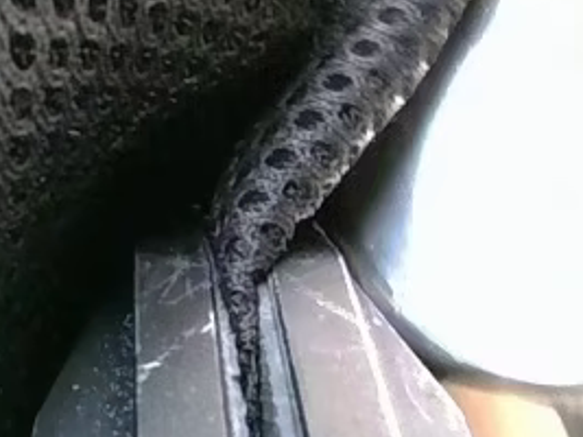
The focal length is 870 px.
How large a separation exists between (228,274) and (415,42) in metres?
0.030

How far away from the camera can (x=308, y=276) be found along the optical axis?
0.242 ft

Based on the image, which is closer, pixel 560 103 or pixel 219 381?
pixel 219 381

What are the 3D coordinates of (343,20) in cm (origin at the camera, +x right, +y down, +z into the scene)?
(0.5, -1.9, 8.6)

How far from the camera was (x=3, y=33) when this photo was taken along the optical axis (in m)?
0.059

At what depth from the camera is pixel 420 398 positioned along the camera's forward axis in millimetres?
67

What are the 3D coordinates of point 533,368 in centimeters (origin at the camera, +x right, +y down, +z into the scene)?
(2.3, 1.4, 8.8)

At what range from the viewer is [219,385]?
0.208ft

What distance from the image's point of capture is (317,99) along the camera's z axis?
7.9cm

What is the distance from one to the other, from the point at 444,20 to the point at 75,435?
53 millimetres

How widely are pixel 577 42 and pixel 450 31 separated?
0.012m

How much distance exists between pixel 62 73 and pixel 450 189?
4.0cm

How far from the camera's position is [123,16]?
68mm

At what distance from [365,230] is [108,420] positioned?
3.5 cm

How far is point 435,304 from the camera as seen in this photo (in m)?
0.087

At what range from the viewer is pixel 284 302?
7.1cm

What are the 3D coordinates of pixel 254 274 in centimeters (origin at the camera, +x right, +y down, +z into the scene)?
(-0.3, 0.5, 7.3)

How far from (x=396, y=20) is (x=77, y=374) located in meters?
0.045

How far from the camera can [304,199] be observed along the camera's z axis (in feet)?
0.250

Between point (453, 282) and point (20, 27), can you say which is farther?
point (453, 282)
